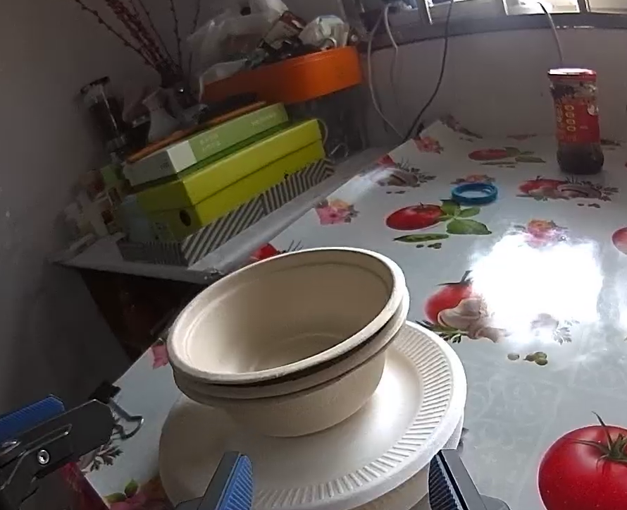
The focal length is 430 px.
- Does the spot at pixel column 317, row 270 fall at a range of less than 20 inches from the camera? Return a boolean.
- True
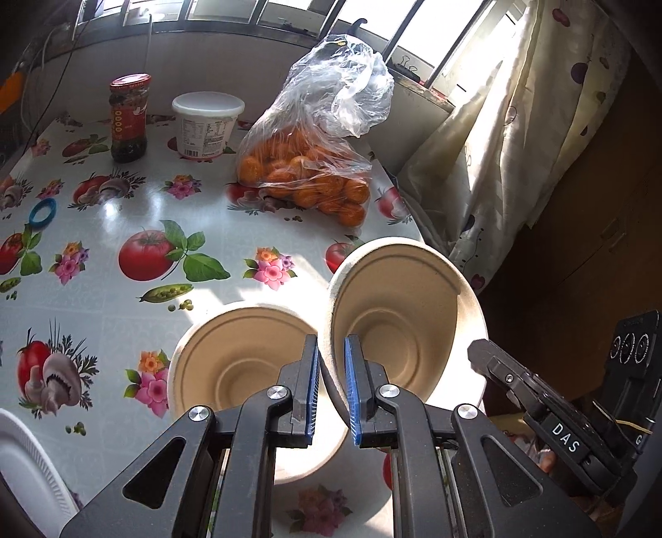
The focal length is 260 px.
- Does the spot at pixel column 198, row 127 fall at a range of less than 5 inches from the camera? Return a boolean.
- False
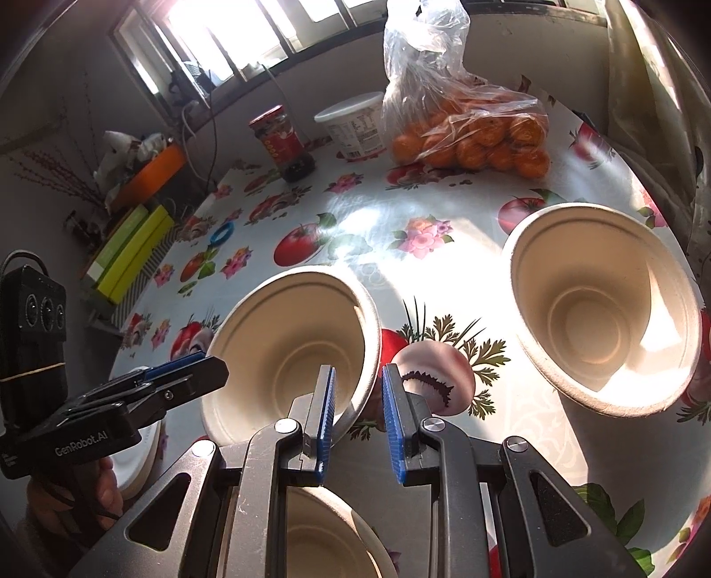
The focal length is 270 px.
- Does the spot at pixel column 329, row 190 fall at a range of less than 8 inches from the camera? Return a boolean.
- False
